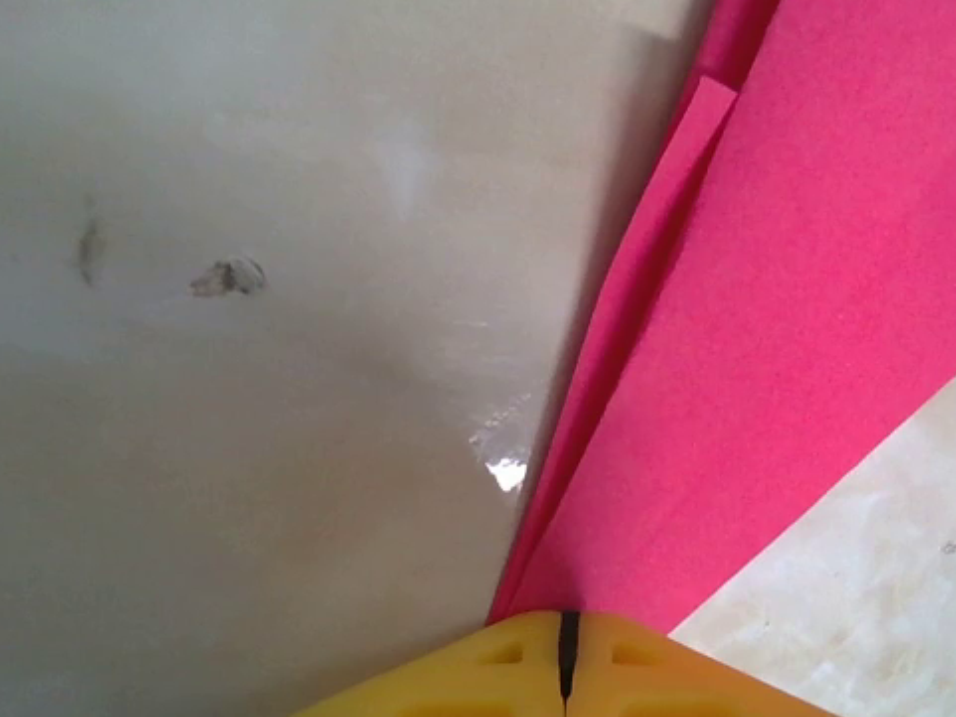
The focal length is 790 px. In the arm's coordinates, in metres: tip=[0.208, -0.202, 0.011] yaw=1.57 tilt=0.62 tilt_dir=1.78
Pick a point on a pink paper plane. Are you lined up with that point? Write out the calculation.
Pink paper plane: pixel (871, 245)
Spot straight below the gripper: (556, 646)
Gap right in the picture ~ 0.050 m
Gap up in the picture ~ 0.044 m
Picture right, in the arm's axes = (cos(yaw), sin(yaw)) = (cos(1.57), sin(1.57)) = (0.001, 1.000)
Picture up, in the arm's axes = (-sin(yaw), cos(yaw)) = (-1.000, 0.001)
Move = gap right * picture right + gap up * picture up = 0.050 * (0.001, 1.000) + 0.044 * (-1.000, 0.001) = (-0.044, 0.050) m
Goal = tip + move = (0.208, -0.202) + (-0.044, 0.050) = (0.164, -0.152) m
Distance to move = sqrt((-0.044)**2 + 0.050**2) = 0.067 m
Lined up (within 0.02 m)? 0.067 >= 0.02, so no
